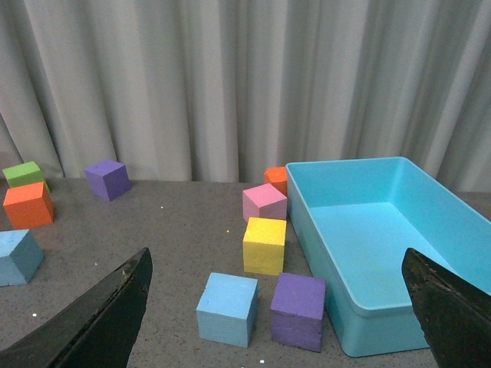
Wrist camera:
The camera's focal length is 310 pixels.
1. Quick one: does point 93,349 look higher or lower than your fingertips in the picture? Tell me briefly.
Point 93,349 is lower in the picture.
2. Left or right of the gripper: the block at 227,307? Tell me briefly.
Left, judging by the image.
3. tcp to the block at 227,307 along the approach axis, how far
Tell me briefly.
Approximately 15.8 cm.
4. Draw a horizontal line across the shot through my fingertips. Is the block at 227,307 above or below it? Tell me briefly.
The block at 227,307 appears below the fingertips in the shot.
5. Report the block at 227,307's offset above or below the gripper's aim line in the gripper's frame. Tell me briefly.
22.4 cm down in the tool frame.
